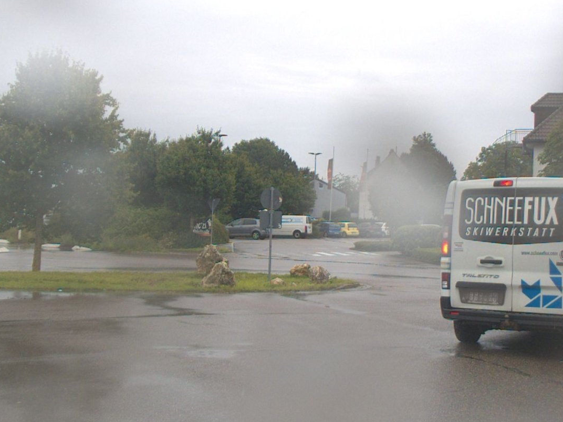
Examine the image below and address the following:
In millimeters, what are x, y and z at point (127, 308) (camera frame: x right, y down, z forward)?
(-2474, 1500, 13623)

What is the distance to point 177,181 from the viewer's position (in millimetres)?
46667

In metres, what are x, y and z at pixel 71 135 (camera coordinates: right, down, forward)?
(-5.06, -1.73, 20.38)

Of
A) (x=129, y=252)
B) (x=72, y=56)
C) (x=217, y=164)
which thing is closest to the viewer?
(x=72, y=56)

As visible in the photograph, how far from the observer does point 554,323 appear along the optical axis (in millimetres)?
9151

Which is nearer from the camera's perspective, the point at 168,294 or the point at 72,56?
the point at 168,294

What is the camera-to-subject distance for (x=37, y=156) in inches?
806

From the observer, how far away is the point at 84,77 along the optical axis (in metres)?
21.1

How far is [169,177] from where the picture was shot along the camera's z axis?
46452 millimetres

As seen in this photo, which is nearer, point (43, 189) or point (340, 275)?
point (43, 189)

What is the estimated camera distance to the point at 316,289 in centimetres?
1896

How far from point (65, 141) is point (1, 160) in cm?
179

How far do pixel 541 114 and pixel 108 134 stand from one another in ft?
139

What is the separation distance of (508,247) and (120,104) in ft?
52.6

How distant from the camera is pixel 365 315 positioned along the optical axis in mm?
13340

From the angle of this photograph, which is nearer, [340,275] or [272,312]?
[272,312]

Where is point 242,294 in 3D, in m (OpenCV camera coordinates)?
(-0.82, 1.66, 17.77)

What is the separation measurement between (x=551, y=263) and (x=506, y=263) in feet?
1.60

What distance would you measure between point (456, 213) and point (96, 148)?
13.6 m

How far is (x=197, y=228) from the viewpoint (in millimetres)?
47909

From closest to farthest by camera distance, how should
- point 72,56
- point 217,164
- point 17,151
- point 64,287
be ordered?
point 64,287 < point 17,151 < point 72,56 < point 217,164

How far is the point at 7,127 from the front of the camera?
67.4ft

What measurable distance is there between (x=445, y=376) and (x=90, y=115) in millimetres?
14287
